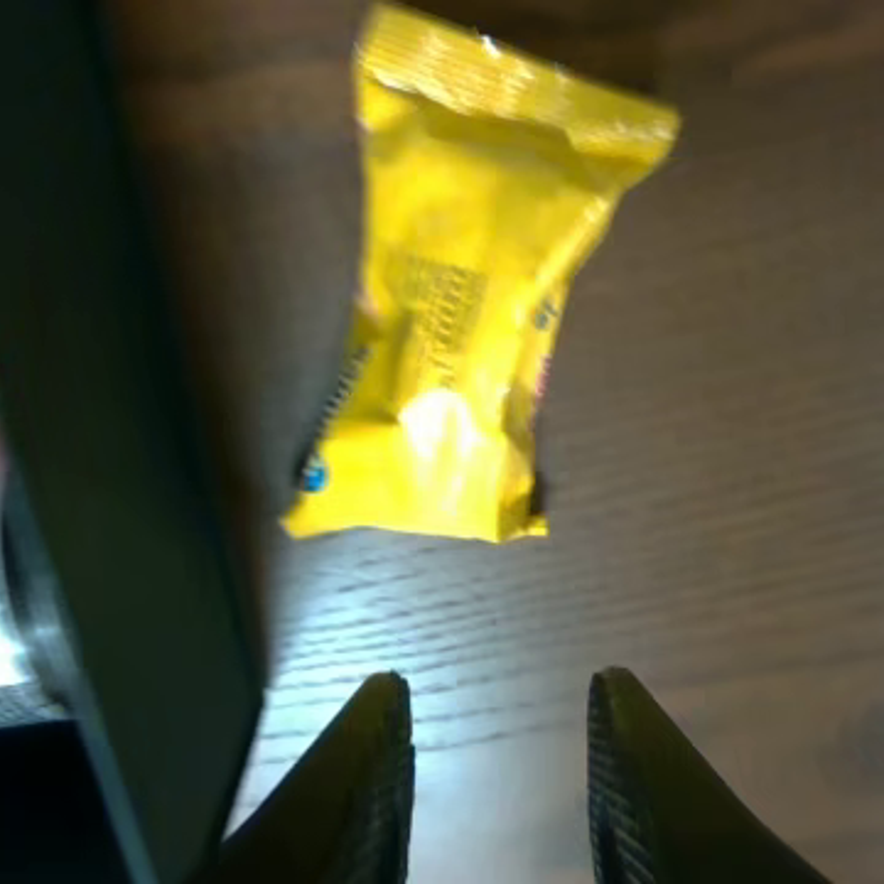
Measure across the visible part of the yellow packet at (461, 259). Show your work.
Real size ≈ 10.6 cm
Endpoints: (373, 524), (528, 58)
Size in pixels = √((528 − 373)² + (524 − 58)²) = 491 px
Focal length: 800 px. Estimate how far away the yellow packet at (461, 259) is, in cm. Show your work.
Distance = focal length × real size ÷ size in pixels = 800 × 10.6 ÷ 491 = 17.3 cm
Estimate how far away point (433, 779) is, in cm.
23.7
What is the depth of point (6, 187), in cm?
12.5
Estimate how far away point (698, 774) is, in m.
0.070
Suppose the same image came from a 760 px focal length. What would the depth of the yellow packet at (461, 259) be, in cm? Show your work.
Distance = focal length × real size ÷ size in pixels = 760 × 10.6 ÷ 491 = 16.4 cm
